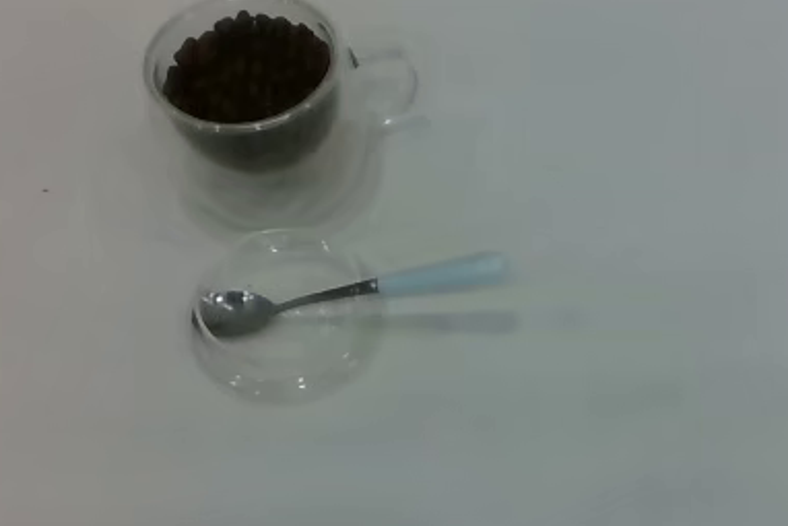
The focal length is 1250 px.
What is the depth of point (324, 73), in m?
0.570
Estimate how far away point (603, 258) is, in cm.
58.5
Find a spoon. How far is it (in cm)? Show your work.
Position in the image: (234, 312)
Edges: (192, 318), (507, 273)
Size in pixels = sqrt((507 - 192)^2 + (318 - 273)^2) = 318 px
Actual size ≈ 14.4 cm
Distance from the camera = focal length * actual size / size in pixels = 1250 * 14.4 / 318 = 56.6 cm
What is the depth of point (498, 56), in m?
0.658
